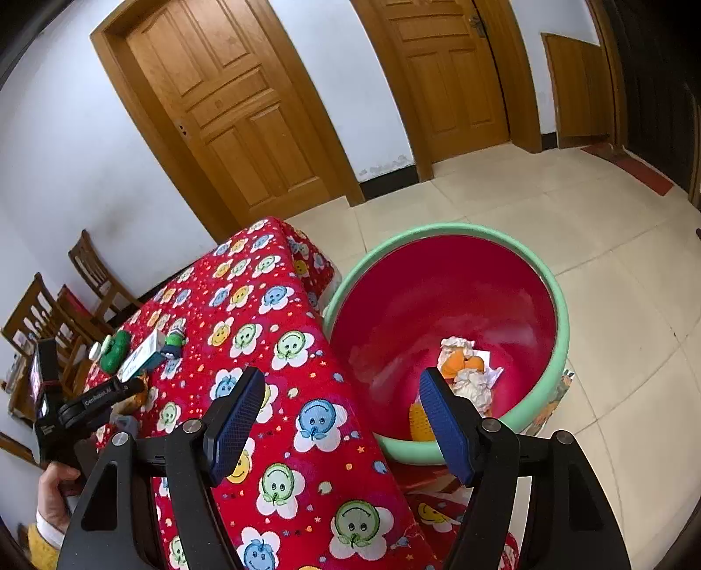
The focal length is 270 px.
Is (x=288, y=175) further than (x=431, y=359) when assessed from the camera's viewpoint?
Yes

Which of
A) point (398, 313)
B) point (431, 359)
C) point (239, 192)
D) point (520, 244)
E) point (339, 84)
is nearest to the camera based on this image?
point (520, 244)

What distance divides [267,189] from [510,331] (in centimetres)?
167.7

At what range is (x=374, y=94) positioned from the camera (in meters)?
1.090

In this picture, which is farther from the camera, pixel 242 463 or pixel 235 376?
pixel 235 376

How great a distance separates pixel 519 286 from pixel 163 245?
6.549 ft

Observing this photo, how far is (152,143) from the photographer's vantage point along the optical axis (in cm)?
106.7

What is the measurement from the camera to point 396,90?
1.080m

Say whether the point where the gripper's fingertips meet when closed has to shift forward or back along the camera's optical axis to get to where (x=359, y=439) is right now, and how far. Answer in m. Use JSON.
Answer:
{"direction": "forward", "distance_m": 0.019}

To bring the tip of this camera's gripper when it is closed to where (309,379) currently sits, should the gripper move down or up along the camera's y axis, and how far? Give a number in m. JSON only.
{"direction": "down", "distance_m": 0.021}

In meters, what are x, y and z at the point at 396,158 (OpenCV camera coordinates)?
(0.295, -0.805, 1.367)

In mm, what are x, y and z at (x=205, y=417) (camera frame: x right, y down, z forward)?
(-46, 39, 76)

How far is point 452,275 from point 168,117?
1.845 metres

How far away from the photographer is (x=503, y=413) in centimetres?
31.8

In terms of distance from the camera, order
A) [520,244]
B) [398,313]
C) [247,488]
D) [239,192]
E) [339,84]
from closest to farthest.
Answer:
[247,488] → [520,244] → [398,313] → [339,84] → [239,192]

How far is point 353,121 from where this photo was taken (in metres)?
1.195

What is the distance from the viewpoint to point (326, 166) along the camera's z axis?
154.5cm

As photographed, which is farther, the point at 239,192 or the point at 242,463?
the point at 239,192

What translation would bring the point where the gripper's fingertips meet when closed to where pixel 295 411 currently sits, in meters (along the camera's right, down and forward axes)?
(-0.035, 0.040, 0.044)

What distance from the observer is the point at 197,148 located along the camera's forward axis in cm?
133.9

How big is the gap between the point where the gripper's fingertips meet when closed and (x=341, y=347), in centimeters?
17.3

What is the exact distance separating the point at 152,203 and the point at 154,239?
28.6cm

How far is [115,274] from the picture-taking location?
1622 mm

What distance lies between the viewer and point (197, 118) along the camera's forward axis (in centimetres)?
119.9

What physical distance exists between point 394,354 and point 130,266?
7.039ft

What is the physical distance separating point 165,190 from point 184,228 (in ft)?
0.973

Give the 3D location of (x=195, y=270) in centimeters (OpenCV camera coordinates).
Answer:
(-26.5, -5.2, 42.6)
